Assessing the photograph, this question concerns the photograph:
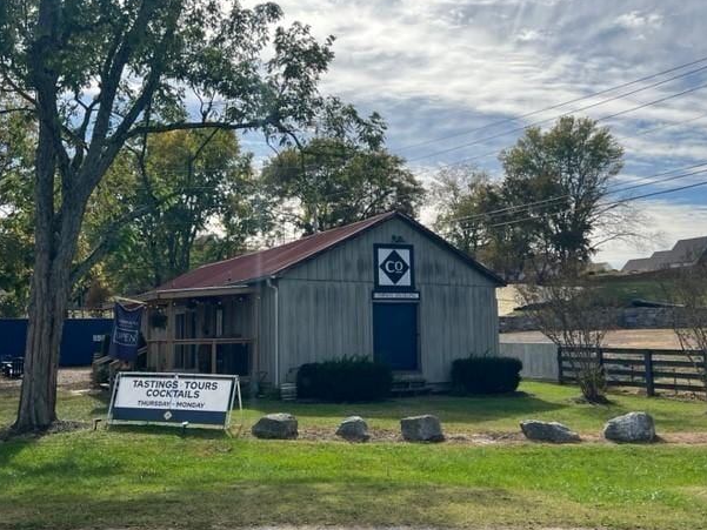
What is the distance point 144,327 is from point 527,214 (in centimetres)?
4270

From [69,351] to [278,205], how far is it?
17.3 meters

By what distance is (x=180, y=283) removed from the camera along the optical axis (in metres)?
27.5

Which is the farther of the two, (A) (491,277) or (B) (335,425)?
(A) (491,277)

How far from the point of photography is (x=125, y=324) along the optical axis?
66.3ft

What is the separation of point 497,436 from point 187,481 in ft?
18.8

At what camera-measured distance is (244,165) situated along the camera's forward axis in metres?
37.9

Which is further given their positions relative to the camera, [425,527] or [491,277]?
[491,277]

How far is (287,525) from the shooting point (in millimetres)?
6767

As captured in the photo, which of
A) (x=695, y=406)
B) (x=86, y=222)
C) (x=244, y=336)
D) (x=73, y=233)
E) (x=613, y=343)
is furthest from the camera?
(x=613, y=343)

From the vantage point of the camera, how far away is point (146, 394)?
13086 millimetres

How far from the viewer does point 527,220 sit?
6495cm

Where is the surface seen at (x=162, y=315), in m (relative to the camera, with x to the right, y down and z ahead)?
(-6.29, 1.67, 26.54)

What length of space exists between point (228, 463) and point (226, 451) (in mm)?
957

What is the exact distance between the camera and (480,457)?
10.5m

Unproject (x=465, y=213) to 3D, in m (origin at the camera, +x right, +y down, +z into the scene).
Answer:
(9.25, -4.28, 66.58)

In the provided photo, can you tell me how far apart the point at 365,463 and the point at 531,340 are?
2935cm

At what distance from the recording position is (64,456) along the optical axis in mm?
10474

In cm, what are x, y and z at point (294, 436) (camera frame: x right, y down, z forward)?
(-90, 263, 1231)

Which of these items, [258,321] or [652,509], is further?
[258,321]

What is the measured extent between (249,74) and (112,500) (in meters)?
8.50

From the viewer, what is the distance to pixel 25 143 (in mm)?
19568

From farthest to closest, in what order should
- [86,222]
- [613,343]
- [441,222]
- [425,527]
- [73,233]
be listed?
[441,222] → [613,343] → [86,222] → [73,233] → [425,527]
